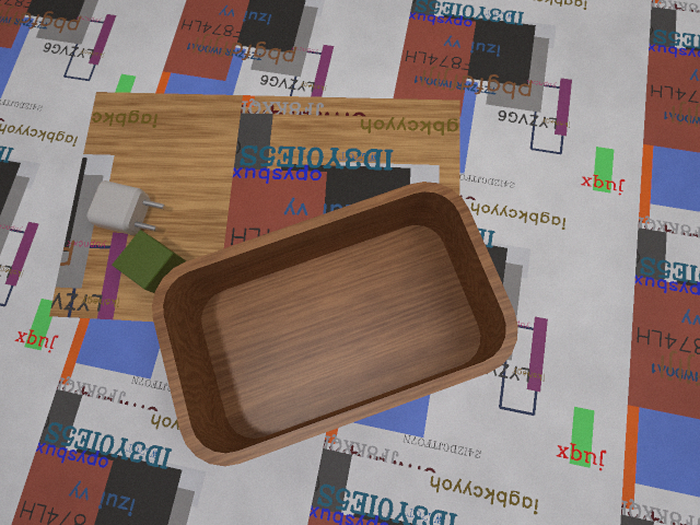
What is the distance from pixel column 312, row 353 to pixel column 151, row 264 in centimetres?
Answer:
13 cm
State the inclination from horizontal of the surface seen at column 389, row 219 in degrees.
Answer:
90 degrees
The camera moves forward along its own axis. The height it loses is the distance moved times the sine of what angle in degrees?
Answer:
76 degrees
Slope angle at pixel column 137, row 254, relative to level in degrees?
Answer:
0 degrees
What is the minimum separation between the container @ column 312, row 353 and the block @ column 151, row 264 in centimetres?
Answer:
3 cm
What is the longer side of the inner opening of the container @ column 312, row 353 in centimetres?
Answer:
19 cm
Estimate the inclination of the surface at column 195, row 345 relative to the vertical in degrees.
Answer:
0 degrees
